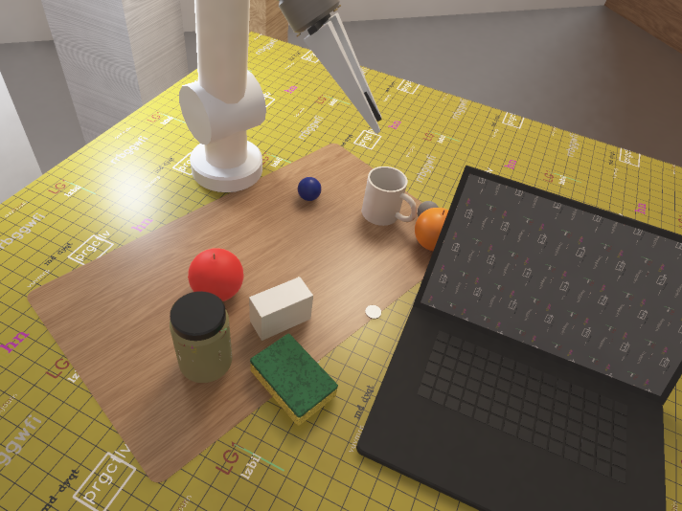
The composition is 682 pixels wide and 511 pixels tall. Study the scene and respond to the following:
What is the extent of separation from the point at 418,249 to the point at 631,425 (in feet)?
1.28

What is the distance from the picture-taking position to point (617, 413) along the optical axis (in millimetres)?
686

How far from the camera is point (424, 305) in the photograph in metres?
0.76

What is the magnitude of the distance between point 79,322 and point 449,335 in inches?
20.52

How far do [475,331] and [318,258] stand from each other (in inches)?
10.50

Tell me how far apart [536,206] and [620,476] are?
13.64 inches

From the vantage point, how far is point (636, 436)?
2.188ft

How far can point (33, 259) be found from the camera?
763 millimetres

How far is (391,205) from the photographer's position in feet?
2.83

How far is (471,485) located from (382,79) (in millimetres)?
946

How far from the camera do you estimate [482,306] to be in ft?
2.43

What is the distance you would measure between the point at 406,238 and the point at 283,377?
0.35m

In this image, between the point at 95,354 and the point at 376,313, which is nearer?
the point at 95,354

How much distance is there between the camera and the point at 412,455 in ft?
2.02

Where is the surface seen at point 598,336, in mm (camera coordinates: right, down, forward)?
(350, 110, 705)

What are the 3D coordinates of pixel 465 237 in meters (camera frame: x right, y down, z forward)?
(0.175, -0.025, 0.722)

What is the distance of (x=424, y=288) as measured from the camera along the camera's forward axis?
29.81 inches

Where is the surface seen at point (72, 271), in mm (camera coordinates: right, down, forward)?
(-403, 24, 756)

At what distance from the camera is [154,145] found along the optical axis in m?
0.98
